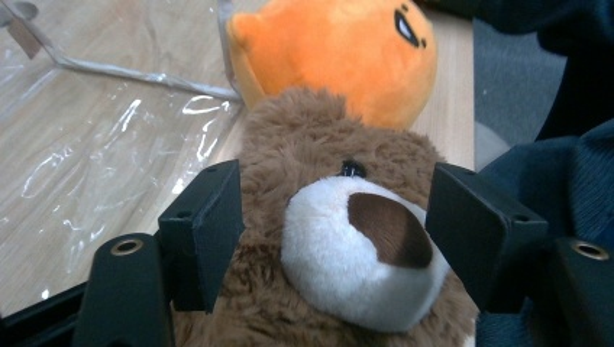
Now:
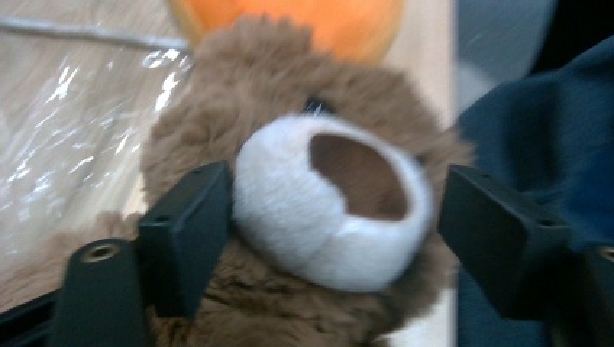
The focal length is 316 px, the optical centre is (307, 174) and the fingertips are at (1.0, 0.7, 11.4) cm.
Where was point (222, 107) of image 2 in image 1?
[273, 167]
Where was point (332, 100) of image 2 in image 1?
[365, 163]
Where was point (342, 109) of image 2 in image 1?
[373, 171]
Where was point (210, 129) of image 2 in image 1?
[262, 184]
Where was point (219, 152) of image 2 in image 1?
[270, 203]
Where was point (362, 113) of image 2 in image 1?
[390, 175]
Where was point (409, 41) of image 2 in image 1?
[435, 103]
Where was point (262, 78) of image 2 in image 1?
[306, 142]
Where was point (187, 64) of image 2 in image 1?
[232, 110]
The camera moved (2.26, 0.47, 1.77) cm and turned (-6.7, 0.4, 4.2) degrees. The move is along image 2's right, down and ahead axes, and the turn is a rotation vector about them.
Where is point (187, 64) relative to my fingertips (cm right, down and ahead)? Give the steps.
In image 1: (232, 110)
Lens distortion: small
With the camera's turn undone = (232, 110) rotated by (6.7, -0.4, -4.2) degrees = (221, 76)
Shift in x = 221 - 187 = 34 px
Pixels from centre = 221 - 307 = -86 px
Depth = (focal length * move right - pixels from centre * move ahead) / shift = (316 * 2.26 - (-86) * 1.77) / 34 = (714.16 - (-152.22)) / 34 = 866.38 / 34 = 25.5 cm
Right of the camera = (x - centre x) * depth / focal length = (187 - 307) * 25.5 / 316 = -9.7 cm
Down from the camera = (y - centre y) * depth / focal length = (64 - 174) * 25.5 / 316 = -8.9 cm
Offset = (right, down, depth) - fingertips = (-9.7, -8.9, 25.5) - (1.0, 0.7, 11.4) = (-10.7, -9.6, 14.1) cm
Between the fingers? no
